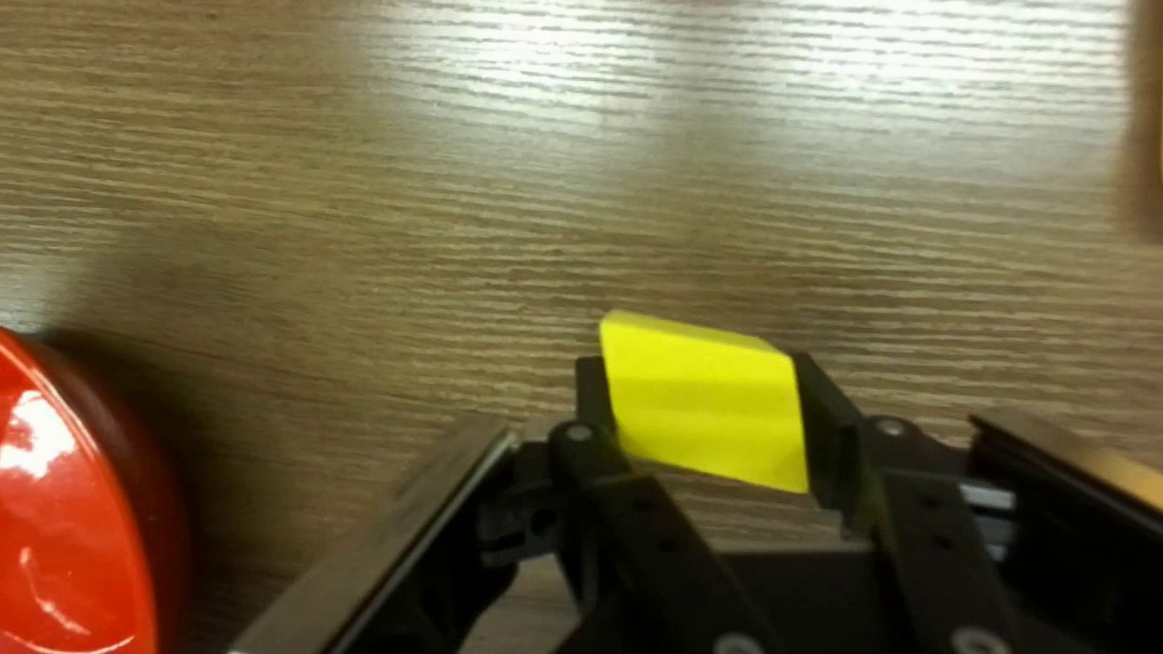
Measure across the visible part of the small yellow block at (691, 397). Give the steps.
True span ≈ 4.3 cm
Edge pixels: (607, 381), (801, 420)
Span in the image = √((801 − 607)² + (420 − 381)²) = 198 px
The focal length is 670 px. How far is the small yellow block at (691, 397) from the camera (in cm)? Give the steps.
Distance from the camera = focal length × true span / span in the image = 670 × 4.3 / 198 = 14.6 cm
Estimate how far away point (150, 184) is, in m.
0.21
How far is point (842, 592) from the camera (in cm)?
8.8
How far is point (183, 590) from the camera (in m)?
0.18
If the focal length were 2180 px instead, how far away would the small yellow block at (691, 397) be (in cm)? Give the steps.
Distance from the camera = focal length × true span / span in the image = 2180 × 4.3 / 198 = 47.3 cm
